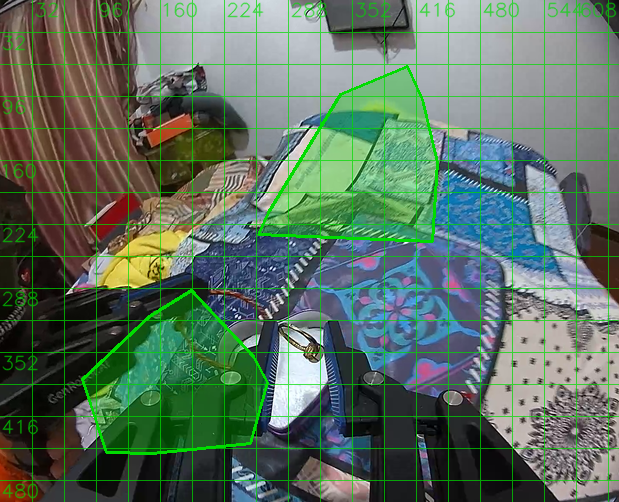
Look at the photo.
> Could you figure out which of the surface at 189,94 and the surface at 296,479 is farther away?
surface at 189,94
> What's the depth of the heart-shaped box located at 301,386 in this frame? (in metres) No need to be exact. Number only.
0.16
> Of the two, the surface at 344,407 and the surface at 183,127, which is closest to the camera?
surface at 344,407
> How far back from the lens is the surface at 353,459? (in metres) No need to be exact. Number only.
0.14
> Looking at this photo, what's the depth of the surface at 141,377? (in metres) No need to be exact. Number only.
0.27
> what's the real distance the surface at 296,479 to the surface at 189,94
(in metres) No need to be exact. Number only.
1.79
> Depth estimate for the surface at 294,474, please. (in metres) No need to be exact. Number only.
0.13
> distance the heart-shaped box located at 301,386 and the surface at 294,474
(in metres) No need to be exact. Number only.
0.07
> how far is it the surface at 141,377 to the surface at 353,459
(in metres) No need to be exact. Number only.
0.30
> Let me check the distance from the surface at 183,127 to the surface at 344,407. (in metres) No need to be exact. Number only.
1.62
